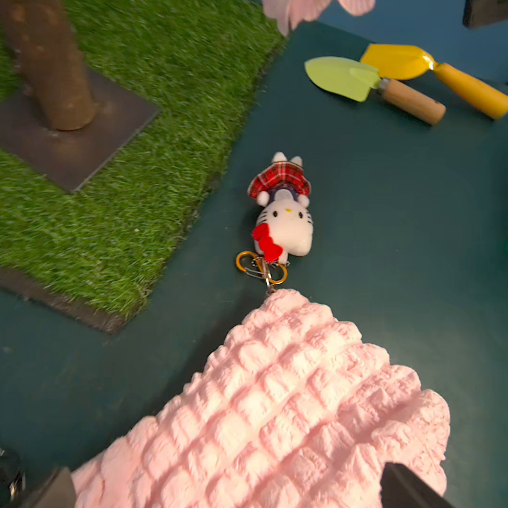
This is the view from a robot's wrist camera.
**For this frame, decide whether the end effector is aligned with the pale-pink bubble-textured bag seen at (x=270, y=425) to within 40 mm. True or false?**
false

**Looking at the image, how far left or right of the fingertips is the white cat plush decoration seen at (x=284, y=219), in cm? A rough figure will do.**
right by 5 cm

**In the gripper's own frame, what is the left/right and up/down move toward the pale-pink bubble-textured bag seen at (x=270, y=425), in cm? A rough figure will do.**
right by 3 cm and down by 8 cm

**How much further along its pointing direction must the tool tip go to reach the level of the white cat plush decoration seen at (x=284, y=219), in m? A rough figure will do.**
0.23 m

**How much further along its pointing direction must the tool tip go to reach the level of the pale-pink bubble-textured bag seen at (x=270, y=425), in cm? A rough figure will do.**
8 cm

